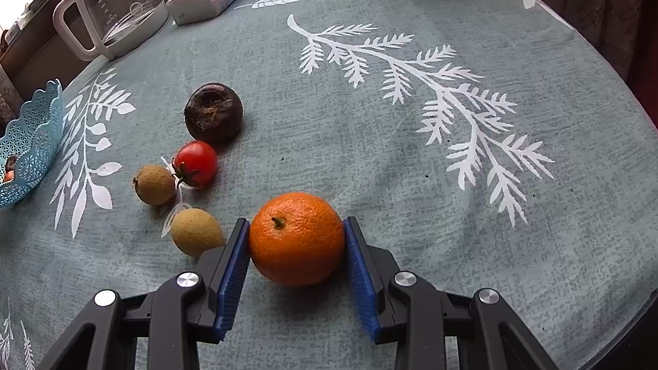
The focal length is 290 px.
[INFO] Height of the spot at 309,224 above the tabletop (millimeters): 30
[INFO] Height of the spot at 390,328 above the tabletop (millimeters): 45
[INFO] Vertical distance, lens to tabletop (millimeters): 125
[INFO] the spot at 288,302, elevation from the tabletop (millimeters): 0
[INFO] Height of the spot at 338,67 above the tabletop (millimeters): 0
